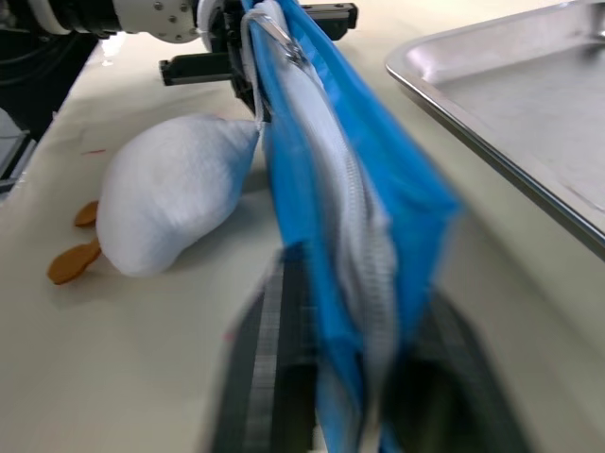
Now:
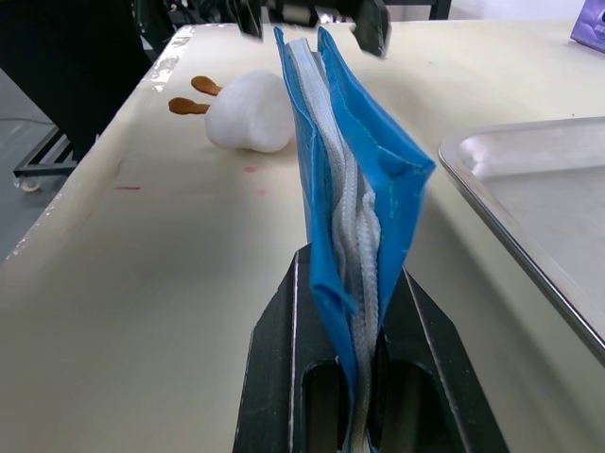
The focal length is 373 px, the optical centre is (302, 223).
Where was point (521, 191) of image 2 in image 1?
[469, 89]
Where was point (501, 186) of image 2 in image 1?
[450, 88]
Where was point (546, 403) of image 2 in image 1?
[498, 249]
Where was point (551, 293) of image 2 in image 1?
[499, 163]
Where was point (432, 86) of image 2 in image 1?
[380, 15]
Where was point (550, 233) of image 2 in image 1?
[498, 119]
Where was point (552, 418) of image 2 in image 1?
[503, 259]
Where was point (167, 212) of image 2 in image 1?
hidden
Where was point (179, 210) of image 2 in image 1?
hidden
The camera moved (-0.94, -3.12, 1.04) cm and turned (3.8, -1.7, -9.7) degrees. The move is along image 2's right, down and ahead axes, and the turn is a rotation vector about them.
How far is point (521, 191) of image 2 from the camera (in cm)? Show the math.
In image 1: (469, 89)
Lens distortion: small
Without the rotation = (469, 89) rotated by (-3.8, 1.7, 9.7) degrees = (497, 145)
Disparity in y = 145 - 191 = -46 px
Pixels from centre = 145 - 223 = -78 px
Depth = (focal length · move down - pixels from centre · move ahead) / disparity = (373 · (-3.12) - (-78) · 1.04) / (-46) = (-1163.76 - (-81.12)) / (-46) = -1082.64 / (-46) = 23.5 cm
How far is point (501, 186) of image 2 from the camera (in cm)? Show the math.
In image 1: (450, 88)
Lens distortion: small
Without the rotation = (450, 88) rotated by (-3.8, 1.7, 9.7) degrees = (478, 141)
Disparity in y = 141 - 186 = -45 px
Pixels from centre = 141 - 223 = -82 px
Depth = (focal length · move down - pixels from centre · move ahead) / disparity = (373 · (-3.12) - (-82) · 1.04) / (-45) = (-1163.76 - (-85.28)) / (-45) = -1078.48 / (-45) = 24.0 cm
